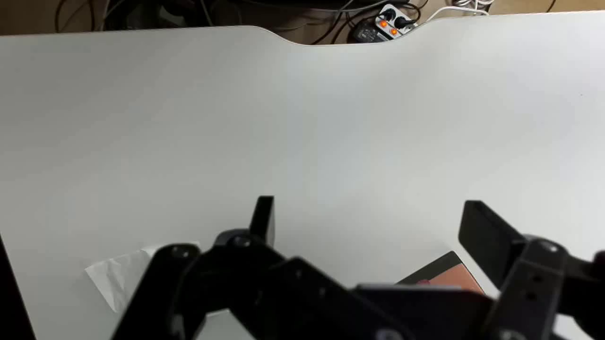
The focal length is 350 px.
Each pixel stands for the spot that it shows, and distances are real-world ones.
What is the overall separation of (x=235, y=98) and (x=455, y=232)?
0.422 metres

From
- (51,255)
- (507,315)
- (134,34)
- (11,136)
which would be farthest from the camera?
(51,255)

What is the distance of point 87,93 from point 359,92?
41.5cm

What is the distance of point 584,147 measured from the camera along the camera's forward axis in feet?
1.773

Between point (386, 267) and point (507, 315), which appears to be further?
point (386, 267)

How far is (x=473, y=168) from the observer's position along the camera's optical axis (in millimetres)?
552

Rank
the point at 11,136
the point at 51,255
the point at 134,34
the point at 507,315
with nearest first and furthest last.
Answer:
the point at 507,315 → the point at 134,34 → the point at 11,136 → the point at 51,255

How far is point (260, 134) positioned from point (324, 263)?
0.822ft

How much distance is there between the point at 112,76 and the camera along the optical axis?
0.522 metres

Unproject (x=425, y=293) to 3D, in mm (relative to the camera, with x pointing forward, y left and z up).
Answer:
(95, -33, -33)

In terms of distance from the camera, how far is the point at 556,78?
51.3 centimetres

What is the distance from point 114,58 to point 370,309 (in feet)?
1.853

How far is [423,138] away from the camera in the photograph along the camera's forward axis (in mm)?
540

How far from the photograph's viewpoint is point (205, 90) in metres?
0.526

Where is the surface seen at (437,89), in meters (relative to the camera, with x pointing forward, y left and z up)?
(0.519, -0.200, 0.123)

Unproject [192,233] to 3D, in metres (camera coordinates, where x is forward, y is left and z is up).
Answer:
(0.595, 0.192, -0.105)

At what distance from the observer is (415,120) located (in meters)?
0.532

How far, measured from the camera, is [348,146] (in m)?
0.546

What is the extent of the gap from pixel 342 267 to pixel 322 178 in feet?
0.556

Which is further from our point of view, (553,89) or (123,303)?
(123,303)

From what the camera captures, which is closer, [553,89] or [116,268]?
[553,89]

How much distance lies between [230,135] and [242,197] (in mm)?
104

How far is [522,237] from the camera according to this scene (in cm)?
12.6
